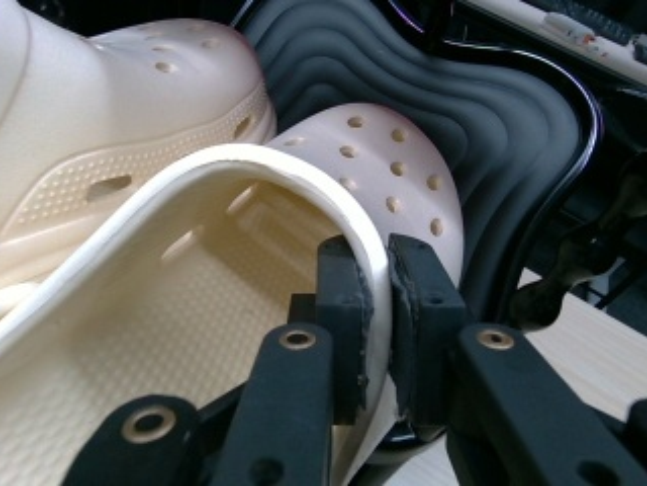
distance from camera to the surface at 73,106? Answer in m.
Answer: 0.104
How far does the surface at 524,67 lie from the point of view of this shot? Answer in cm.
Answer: 31.4
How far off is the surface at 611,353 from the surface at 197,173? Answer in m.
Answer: 0.507
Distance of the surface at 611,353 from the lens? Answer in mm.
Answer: 455
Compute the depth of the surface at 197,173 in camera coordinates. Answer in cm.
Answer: 9.6
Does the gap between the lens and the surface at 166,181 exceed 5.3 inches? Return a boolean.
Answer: False
